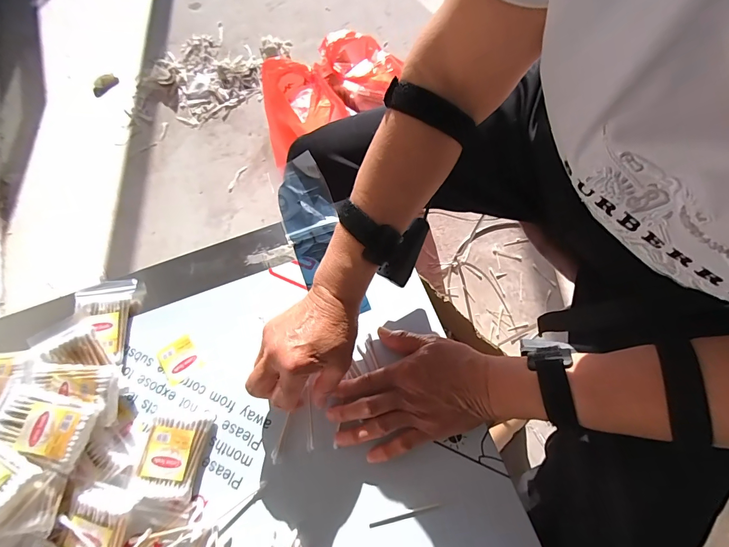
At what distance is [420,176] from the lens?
0.298 meters

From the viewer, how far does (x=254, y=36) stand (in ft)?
3.893

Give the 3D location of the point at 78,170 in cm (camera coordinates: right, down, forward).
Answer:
(-84.7, -30.6, 105.8)

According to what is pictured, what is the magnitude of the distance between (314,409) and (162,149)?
1.030 m

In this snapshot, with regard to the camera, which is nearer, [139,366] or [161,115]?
[139,366]

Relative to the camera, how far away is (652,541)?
1.024ft

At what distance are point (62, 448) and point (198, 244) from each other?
2.365 feet

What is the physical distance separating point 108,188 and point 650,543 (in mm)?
1345

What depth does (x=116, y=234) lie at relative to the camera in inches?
37.54

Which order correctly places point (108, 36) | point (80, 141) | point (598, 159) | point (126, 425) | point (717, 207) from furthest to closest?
point (108, 36) → point (80, 141) → point (126, 425) → point (598, 159) → point (717, 207)

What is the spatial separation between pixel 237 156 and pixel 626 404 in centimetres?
106.0

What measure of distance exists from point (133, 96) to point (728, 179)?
1.421 m

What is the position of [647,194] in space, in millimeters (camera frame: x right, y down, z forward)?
(162, -45, 204)

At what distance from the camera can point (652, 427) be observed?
0.264 metres

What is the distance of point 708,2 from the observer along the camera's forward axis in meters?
0.143

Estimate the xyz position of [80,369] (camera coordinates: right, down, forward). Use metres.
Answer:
(-0.275, 0.093, 0.346)

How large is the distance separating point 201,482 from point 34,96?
1419 mm

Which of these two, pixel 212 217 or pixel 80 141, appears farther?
pixel 80 141

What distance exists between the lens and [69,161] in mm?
1068

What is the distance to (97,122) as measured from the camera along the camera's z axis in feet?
3.624

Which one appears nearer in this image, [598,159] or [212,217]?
[598,159]

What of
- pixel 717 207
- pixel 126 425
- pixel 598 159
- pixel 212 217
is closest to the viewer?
pixel 717 207

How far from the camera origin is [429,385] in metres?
0.335
